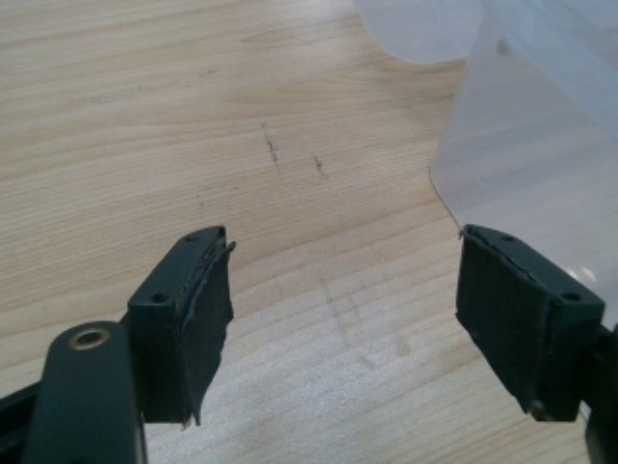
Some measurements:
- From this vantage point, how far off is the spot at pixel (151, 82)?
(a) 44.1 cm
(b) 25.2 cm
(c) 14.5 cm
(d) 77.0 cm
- b
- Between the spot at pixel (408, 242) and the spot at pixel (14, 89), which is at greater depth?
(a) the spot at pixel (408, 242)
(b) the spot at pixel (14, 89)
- b
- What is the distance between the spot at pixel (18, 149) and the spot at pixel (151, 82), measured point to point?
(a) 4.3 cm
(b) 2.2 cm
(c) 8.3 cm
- c
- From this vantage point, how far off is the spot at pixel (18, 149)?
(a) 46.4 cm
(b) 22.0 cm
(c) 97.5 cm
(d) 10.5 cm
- b
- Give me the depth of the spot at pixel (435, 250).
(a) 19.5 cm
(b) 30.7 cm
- a
